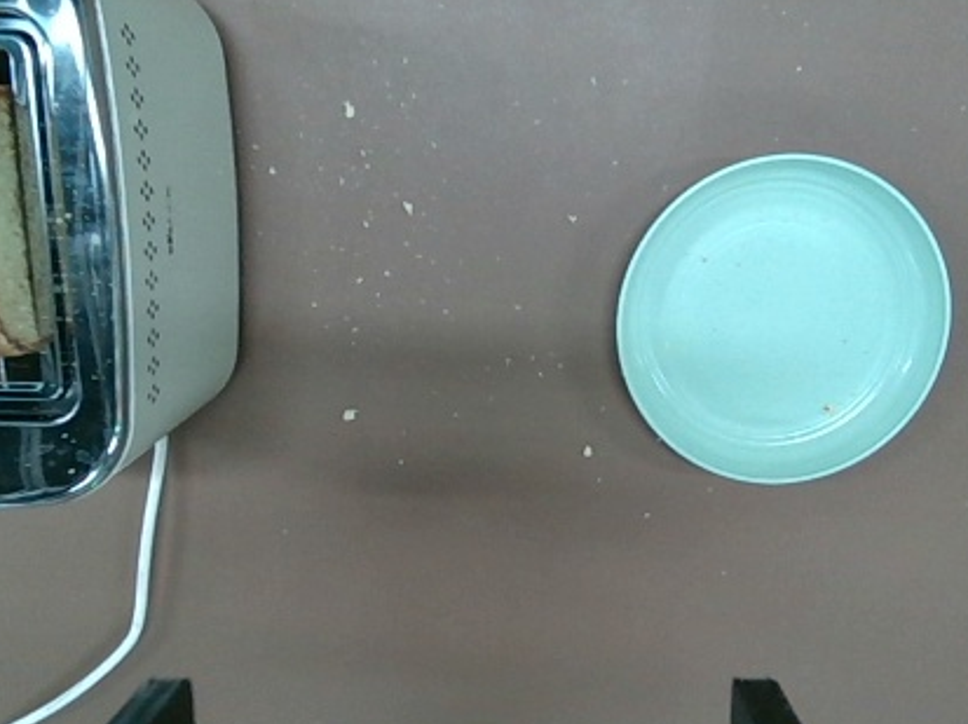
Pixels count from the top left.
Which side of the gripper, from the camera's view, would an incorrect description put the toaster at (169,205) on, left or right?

right

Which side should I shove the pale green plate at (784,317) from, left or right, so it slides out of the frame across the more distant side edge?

right

